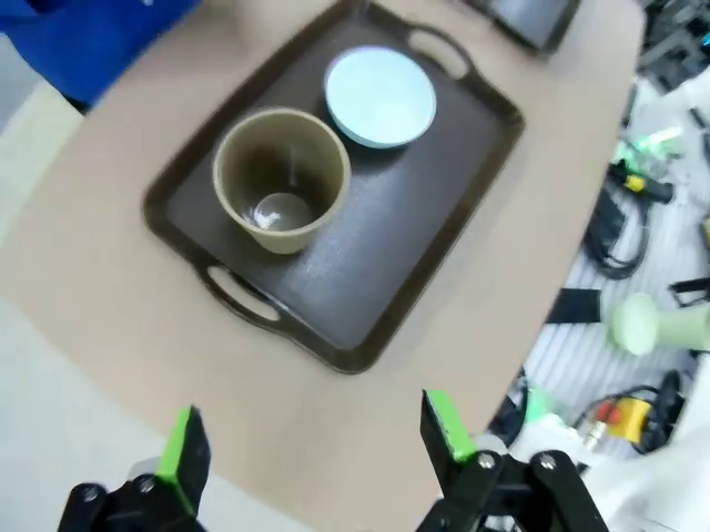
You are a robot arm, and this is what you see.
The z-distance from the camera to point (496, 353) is 44 cm.
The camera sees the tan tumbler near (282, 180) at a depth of 38 cm.
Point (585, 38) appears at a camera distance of 54 cm.
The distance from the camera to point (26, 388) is 51 cm.
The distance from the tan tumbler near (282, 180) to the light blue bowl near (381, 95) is 13 cm.
